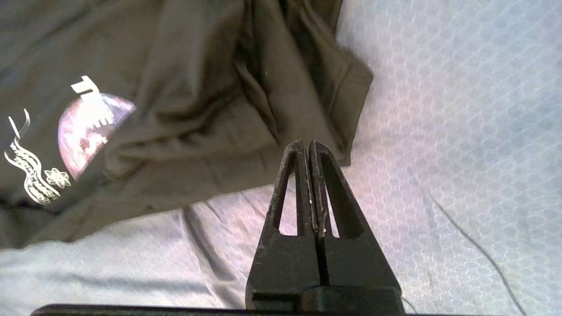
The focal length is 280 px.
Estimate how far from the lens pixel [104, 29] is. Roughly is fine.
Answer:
21 centimeters
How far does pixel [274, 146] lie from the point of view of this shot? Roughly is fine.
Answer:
19 centimeters
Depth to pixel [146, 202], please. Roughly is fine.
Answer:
22 centimeters
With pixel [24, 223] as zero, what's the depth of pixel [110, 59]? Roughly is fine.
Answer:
-7 centimeters
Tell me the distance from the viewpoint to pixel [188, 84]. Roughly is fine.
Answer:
16 centimeters
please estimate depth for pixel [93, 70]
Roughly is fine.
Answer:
23 centimeters
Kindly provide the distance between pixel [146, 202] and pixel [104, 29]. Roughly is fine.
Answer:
14 centimeters
